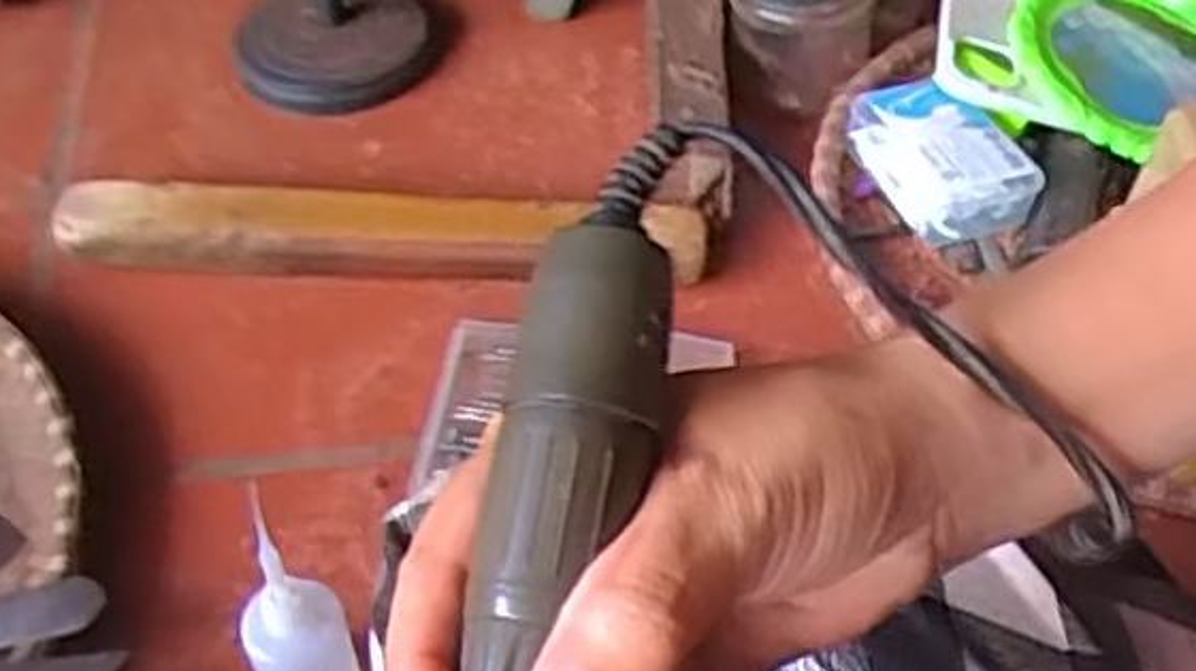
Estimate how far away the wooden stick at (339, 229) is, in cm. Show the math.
Opposite edges: (52, 221), (709, 250)
Real size ≈ 30.7 cm
Size in pixels = √((709 - 52)² + (250 - 221)²) = 658 px
Focal length ≈ 1340 px
Depth = focal length · real size / size in pixels = 1340 · 30.7 / 658 = 62.5 cm
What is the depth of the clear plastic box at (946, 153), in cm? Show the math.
Opposite edges: (868, 92), (1009, 230)
Real size ≈ 9.3 cm
Size in pixels = √((1009 - 868)² + (230 - 92)²) = 197 px
Depth = focal length · real size / size in pixels = 1340 · 9.3 / 197 = 63.3 cm
